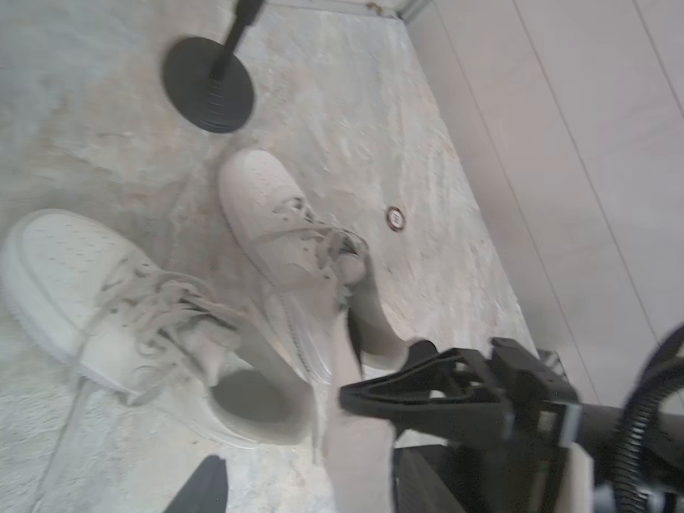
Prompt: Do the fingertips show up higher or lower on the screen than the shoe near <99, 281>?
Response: The fingertips are lower in the photo.

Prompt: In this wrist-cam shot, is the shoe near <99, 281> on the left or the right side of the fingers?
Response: Left, no doubt.

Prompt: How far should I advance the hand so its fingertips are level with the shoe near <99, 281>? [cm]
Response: Roughly 18.3 cm ahead of the tips.

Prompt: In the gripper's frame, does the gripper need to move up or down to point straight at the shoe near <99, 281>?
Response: The gripper should go down.

